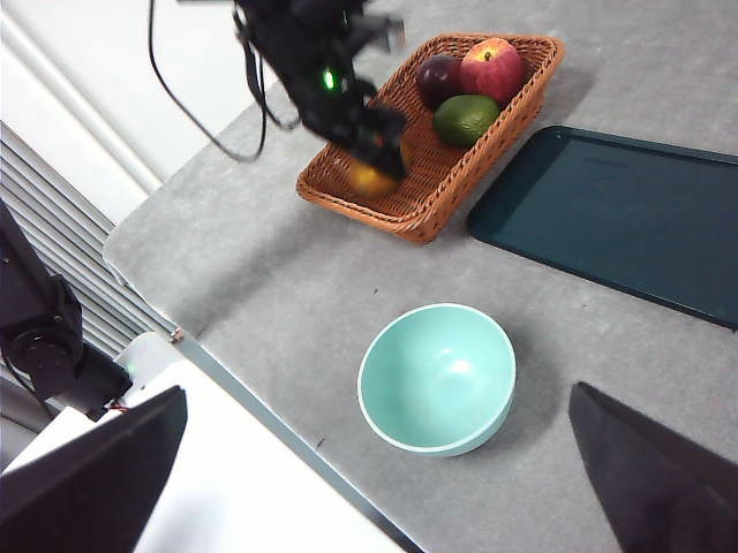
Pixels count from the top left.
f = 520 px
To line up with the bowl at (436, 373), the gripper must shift right.
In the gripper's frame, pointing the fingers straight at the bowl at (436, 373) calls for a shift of 2 in right and 6 in down.
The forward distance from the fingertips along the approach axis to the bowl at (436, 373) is 11 in.
